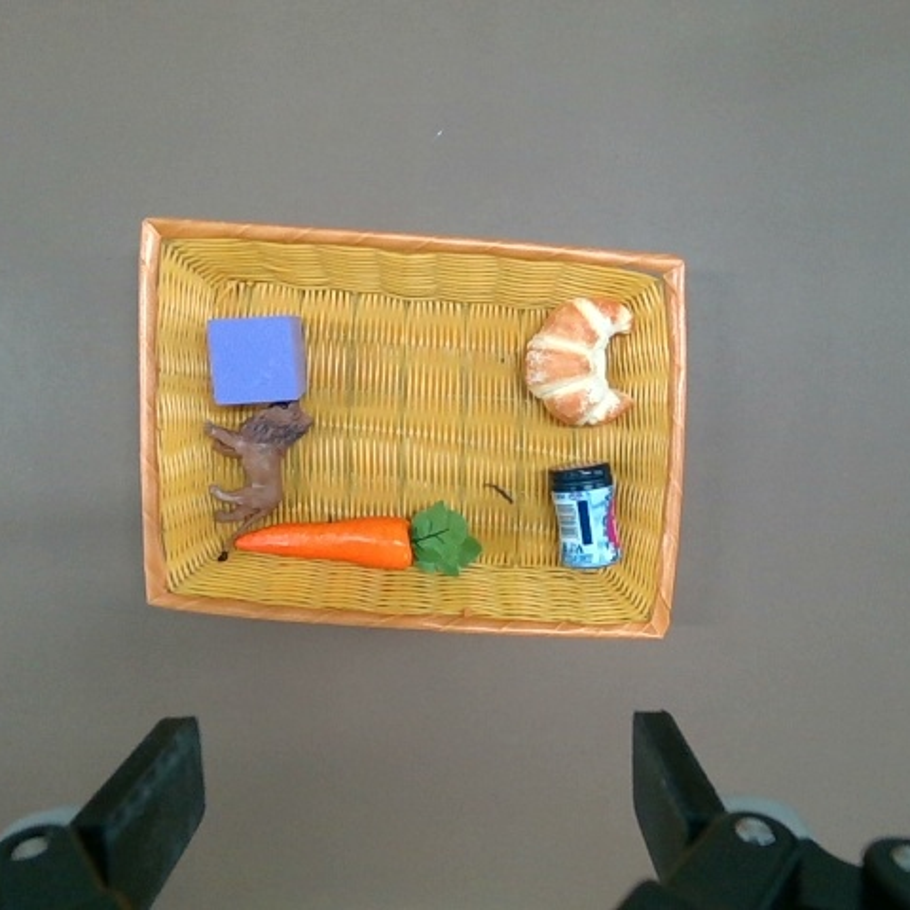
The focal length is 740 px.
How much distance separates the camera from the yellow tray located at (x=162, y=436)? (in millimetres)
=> About 525 millimetres.
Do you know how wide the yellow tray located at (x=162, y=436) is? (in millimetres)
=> Probably around 277 millimetres.
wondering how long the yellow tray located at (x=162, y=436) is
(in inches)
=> Around 15.4 inches, longest side.
